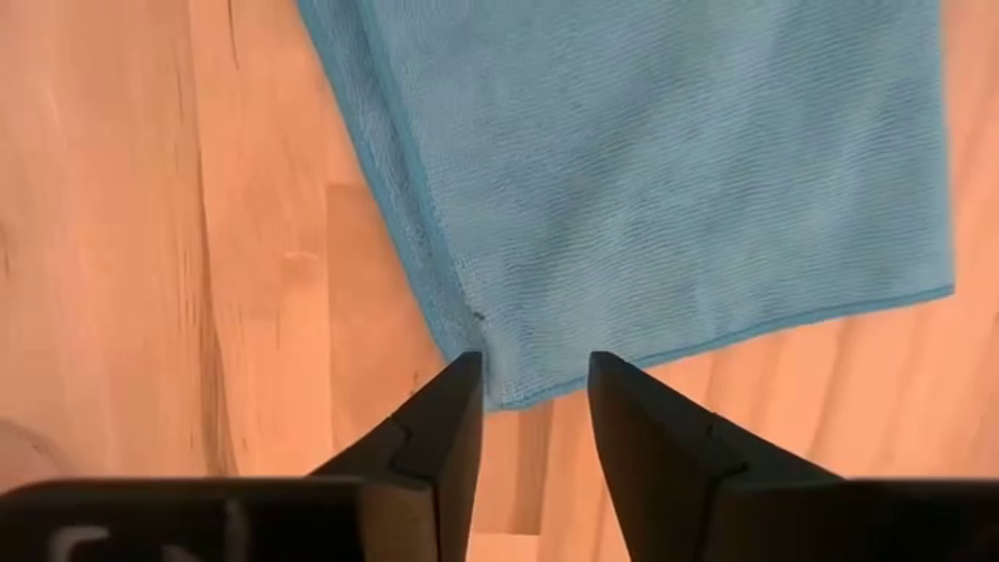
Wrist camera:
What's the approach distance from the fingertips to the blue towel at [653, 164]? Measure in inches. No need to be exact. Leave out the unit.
4
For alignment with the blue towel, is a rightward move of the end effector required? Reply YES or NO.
YES.
